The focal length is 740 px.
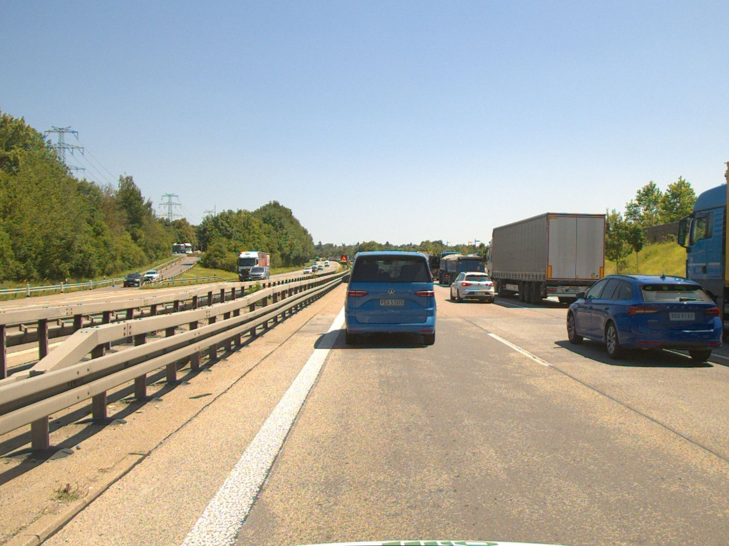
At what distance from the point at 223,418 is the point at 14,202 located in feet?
239

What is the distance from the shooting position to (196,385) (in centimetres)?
1011

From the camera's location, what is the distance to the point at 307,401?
8.73m

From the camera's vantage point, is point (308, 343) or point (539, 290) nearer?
point (308, 343)

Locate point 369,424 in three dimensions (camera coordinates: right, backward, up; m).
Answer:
(0.05, -7.30, -1.43)

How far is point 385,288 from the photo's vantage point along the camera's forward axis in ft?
47.1

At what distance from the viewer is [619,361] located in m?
12.2

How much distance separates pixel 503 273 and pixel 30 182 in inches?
2230

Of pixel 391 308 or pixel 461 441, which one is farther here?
pixel 391 308

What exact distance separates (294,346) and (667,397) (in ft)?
26.7

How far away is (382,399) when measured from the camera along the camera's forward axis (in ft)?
28.6

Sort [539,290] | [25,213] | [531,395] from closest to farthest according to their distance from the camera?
1. [531,395]
2. [539,290]
3. [25,213]

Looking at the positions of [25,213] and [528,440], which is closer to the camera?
[528,440]

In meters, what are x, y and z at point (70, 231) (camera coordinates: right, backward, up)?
(-31.63, -81.00, 4.31)

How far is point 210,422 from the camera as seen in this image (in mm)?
7577

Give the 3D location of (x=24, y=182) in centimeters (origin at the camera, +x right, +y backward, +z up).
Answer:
(-3439, -7636, 881)

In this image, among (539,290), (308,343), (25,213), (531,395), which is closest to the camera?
(531,395)

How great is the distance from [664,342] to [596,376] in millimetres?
1833

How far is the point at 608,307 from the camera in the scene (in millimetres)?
13359

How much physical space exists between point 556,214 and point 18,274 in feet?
191

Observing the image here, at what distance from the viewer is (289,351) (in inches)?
560

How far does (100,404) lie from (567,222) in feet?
87.6

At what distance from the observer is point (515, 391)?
9.20 m
